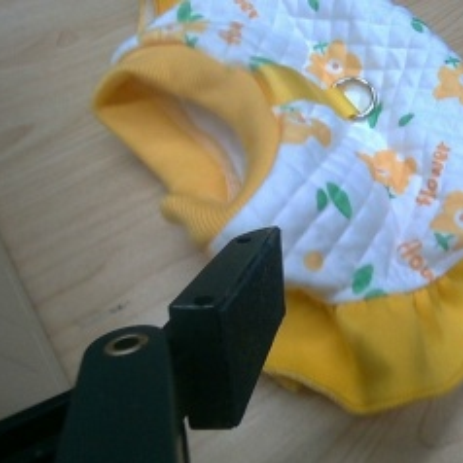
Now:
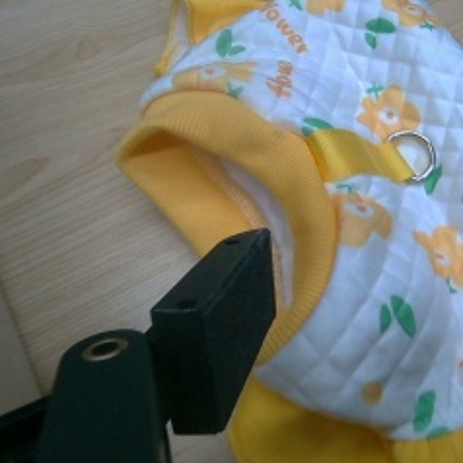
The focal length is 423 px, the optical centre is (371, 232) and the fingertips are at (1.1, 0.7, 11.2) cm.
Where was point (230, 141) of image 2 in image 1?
[188, 81]
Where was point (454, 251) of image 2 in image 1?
[394, 167]
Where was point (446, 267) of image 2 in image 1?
[386, 178]
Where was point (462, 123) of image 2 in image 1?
[396, 64]
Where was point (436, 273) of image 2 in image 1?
[375, 179]
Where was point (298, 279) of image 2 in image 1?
[247, 175]
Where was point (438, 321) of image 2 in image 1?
[375, 211]
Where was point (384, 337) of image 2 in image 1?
[322, 215]
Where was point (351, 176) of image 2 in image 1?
[294, 100]
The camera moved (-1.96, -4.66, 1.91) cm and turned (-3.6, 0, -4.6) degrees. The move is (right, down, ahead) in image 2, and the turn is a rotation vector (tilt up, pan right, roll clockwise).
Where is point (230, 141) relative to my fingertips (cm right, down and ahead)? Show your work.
In image 1: (188, 81)
Lens distortion: small
With the camera's turn undone = (188, 81) rotated by (3.6, 0, 4.6) degrees = (197, 36)
Disparity in y = 36 - 141 = -105 px
Pixels from centre = 36 - 232 = -196 px
Depth = (focal length × move down - pixels from centre × move ahead) / disparity = (423 × (-4.66) - (-196) × 1.91) / (-105) = (-1971.18 - (-374.36)) / (-105) = -1596.82 / (-105) = 15.2 cm
Right of the camera = (x - centre x) × depth / focal length = (230 - 371) × 15.2 / 423 = -5.1 cm
Down from the camera = (y - centre y) × depth / focal length = (141 - 232) × 15.2 / 423 = -3.3 cm
Offset = (right, down, depth) - fingertips = (-5.1, -3.3, 15.2) - (1.1, 0.7, 11.2) = (-6.2, -4.0, 4.0) cm
Would the fingertips close on that exact spot? no
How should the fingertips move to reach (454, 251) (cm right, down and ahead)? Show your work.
In image 1: (394, 167)
Lens distortion: small
With the camera's turn undone = (394, 167) rotated by (3.6, 0, 4.6) degrees = (401, 142)
Disparity in y = 142 - 251 = -109 px
Pixels from centre = 142 - 232 = -90 px
Depth = (focal length × move down - pixels from centre × move ahead) / disparity = (423 × (-4.66) - (-90) × 1.91) / (-109) = (-1971.18 - (-171.9)) / (-109) = -1799.28 / (-109) = 16.5 cm
Right of the camera = (x - centre x) × depth / focal length = (454 - 371) × 16.5 / 423 = 3.2 cm
Down from the camera = (y - centre y) × depth / focal length = (251 - 232) × 16.5 / 423 = 0.7 cm
Offset = (right, down, depth) - fingertips = (3.2, 0.7, 16.5) - (1.1, 0.7, 11.2) = (2.1, 0.0, 5.3) cm
Would the fingertips close on that exact spot? no
